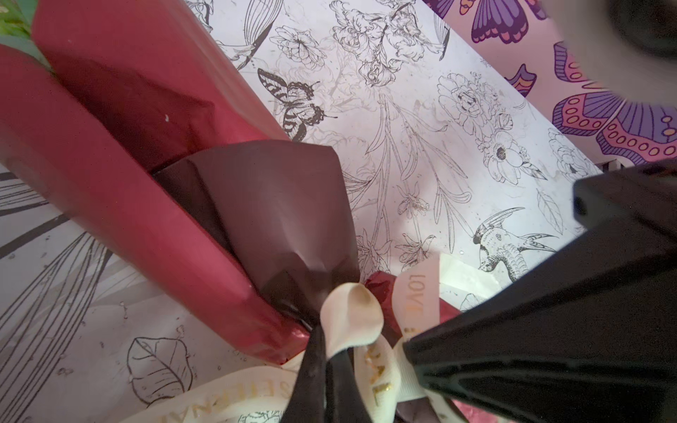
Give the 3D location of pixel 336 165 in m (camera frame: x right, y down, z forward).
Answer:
(0.006, -0.022, 0.135)

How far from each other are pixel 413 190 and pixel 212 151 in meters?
0.199

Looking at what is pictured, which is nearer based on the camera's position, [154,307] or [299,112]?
[154,307]

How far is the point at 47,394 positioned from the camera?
0.118m

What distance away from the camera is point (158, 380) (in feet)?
0.438

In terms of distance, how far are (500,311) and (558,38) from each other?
53.0 centimetres

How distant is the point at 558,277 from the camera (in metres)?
0.073

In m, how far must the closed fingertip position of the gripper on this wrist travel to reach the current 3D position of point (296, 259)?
0.035

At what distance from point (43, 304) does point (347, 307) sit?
16.8 centimetres

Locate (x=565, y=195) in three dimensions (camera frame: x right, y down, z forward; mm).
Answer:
(339, -15, 336)

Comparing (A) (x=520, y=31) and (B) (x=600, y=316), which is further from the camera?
(A) (x=520, y=31)

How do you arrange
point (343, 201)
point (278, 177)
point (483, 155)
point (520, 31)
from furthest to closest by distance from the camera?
point (520, 31)
point (483, 155)
point (343, 201)
point (278, 177)

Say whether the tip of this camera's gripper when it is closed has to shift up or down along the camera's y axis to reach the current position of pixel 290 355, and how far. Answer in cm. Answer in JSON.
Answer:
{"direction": "down", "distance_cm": 2.6}

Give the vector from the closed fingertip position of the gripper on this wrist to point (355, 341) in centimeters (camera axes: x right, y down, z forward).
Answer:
(1.1, -0.8, -1.3)

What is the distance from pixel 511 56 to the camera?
0.433 metres

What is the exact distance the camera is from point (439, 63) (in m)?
0.355

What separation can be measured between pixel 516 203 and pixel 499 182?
0.100 ft

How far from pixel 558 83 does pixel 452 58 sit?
212mm

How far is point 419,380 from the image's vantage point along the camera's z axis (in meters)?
0.094

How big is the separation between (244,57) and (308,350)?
25.5 centimetres

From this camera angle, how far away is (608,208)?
0.273 ft

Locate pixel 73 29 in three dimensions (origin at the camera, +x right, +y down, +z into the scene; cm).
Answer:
(-10.4, -6.9, 9.8)

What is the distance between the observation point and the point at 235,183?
10.6cm

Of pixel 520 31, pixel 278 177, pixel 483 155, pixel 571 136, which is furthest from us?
pixel 571 136

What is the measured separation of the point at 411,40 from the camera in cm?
35.5

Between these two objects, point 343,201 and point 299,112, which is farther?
point 299,112

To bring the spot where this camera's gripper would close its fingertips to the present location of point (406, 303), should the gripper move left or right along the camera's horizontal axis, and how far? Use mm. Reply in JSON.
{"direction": "right", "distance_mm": 45}
